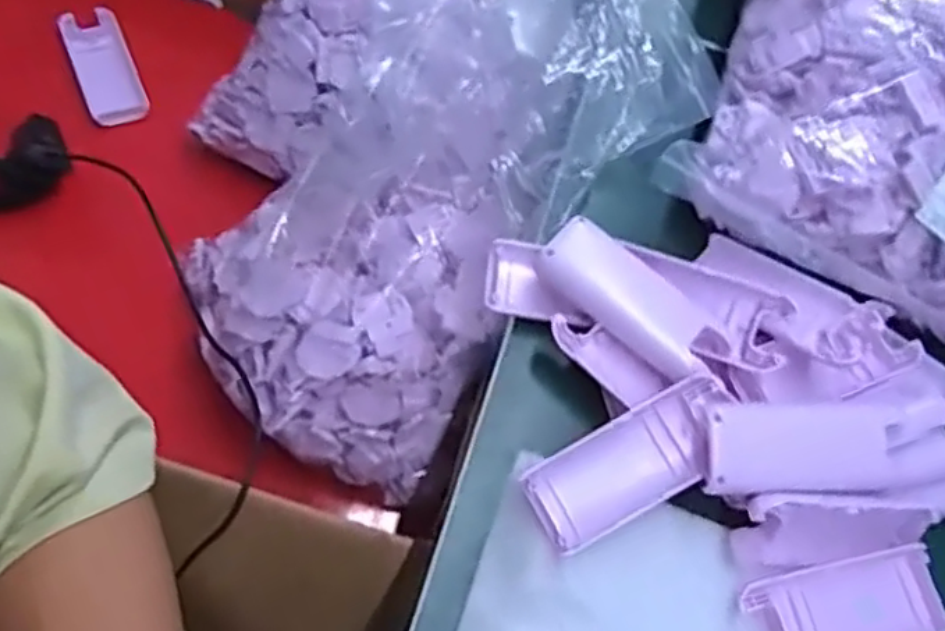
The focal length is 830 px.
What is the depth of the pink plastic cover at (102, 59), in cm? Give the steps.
Endpoints: (73, 13), (116, 126)
True size ≈ 9.9 cm
Apparent size = √((116 − 73)² + (126 − 13)²) = 121 px
Distance from the camera = focal length × true size ÷ apparent size = 830 × 9.9 ÷ 121 = 67.9 cm
